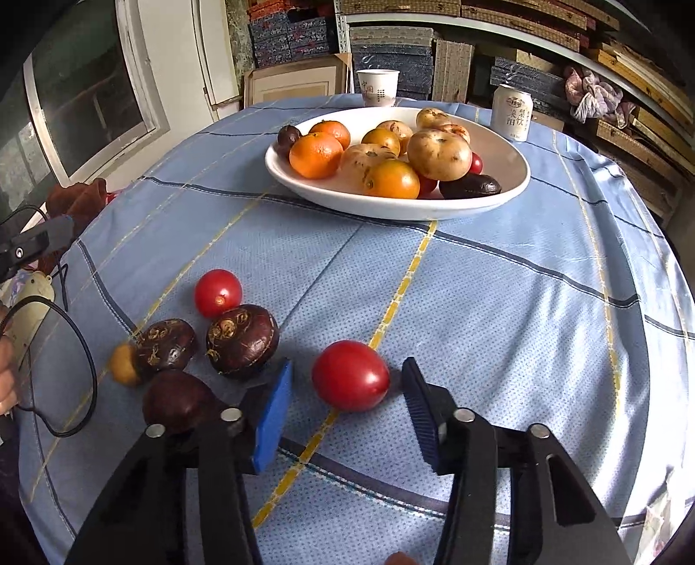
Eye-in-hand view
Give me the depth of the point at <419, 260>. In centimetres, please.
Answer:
around 16.9 centimetres
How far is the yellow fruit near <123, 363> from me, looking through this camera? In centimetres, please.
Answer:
around 11.3 centimetres
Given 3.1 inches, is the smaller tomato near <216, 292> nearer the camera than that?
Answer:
no
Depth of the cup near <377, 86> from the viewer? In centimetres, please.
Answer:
around 33.9 centimetres
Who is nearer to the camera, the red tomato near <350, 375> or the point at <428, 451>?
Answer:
the point at <428, 451>
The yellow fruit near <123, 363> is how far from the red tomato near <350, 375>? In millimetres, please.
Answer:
around 136 millimetres
